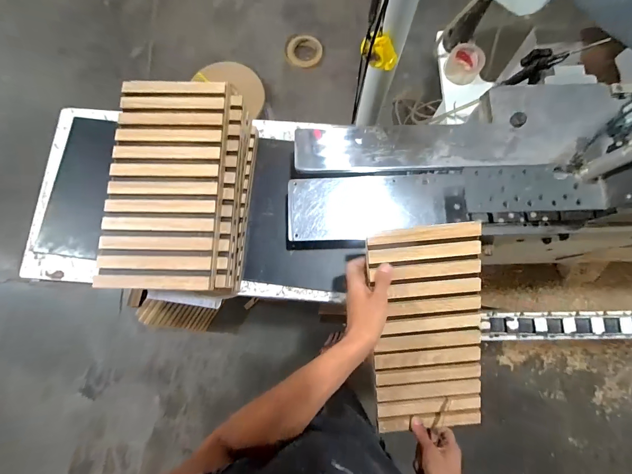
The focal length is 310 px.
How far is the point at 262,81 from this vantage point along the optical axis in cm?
170.3

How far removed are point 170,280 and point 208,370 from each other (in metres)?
1.080

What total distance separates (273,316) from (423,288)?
1077mm

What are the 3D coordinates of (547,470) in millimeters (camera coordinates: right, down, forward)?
(1002, 1011, 1327)

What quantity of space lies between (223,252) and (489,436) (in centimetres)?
153.6

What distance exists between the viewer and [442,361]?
538 millimetres

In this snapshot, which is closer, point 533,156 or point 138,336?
point 533,156

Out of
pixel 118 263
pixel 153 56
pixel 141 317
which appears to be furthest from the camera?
pixel 153 56

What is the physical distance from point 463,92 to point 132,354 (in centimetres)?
171.9

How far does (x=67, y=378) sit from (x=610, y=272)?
7.987 feet

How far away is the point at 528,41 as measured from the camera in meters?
1.093

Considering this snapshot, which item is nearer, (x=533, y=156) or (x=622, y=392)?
(x=533, y=156)

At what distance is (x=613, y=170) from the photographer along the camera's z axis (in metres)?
0.479

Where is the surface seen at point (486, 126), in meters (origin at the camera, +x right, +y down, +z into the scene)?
(0.336, -0.219, 0.605)

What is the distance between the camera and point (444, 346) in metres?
0.534

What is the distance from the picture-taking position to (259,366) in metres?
1.435

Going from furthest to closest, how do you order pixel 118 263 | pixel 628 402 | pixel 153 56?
pixel 153 56, pixel 628 402, pixel 118 263

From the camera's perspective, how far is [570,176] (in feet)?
1.703

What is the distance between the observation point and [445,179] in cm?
59.3

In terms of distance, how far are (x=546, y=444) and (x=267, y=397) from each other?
1.607m

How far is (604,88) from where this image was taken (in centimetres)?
61.6

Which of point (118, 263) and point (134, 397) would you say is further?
point (134, 397)

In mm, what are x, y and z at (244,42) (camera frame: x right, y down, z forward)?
(-446, -1209, 1907)
